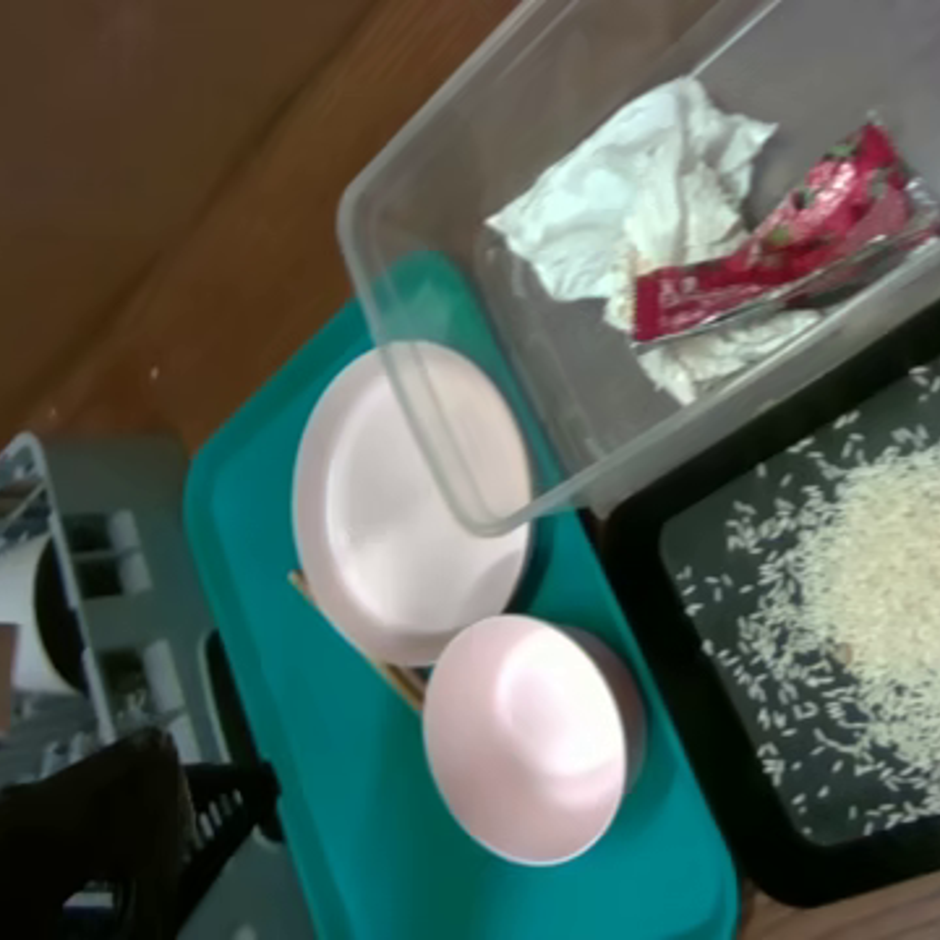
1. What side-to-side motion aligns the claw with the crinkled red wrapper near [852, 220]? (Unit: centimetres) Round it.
It's 11 centimetres right.
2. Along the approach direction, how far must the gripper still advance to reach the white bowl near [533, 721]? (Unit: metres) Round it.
0.29 metres along the approach axis.
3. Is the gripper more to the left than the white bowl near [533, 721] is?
Nope
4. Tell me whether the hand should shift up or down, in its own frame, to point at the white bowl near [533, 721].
Go down.
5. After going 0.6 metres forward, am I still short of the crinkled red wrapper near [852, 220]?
Nope
